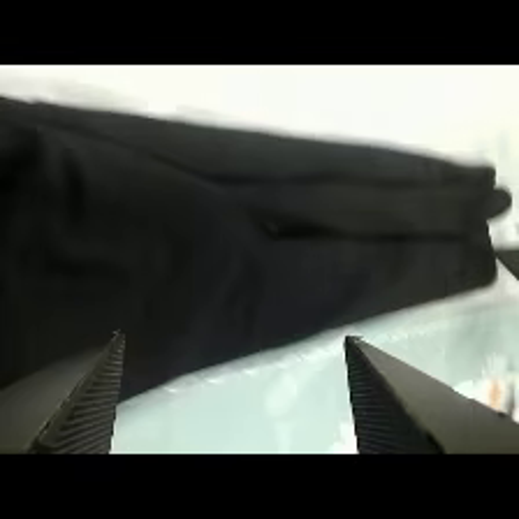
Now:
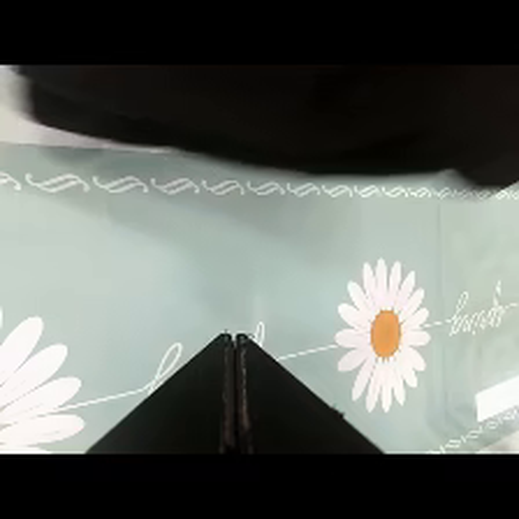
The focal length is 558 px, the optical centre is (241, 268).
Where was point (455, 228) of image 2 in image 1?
[427, 367]
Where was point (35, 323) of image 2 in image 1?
out of view
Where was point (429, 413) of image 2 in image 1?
out of view
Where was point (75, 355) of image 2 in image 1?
out of view
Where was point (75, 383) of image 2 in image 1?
out of view
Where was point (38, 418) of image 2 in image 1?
out of view
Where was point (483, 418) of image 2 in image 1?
out of view
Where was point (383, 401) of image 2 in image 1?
out of view
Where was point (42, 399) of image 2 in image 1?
out of view
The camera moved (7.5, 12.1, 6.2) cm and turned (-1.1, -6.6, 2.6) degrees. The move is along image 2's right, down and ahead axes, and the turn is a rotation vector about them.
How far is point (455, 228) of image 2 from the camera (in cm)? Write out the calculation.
In image 1: (427, 367)
Lens distortion: small
With the camera's turn undone = (427, 367) rotated by (1.1, 6.6, -2.6) degrees = (505, 350)
Shift in y = 350 − 228 = 122 px
Pixels from centre = 350 − 268 = 82 px
Depth = (focal length × move down − pixels from centre × move ahead) / shift = (558 × 12.1 − 82 × 6.2) / 122 = (6751.8 − 508.4) / 122 = 6243.4 / 122 = 51.2 cm
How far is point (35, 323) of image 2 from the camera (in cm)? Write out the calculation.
In image 1: out of view, so can't triangulate
Depth ≈ 27.5 cm
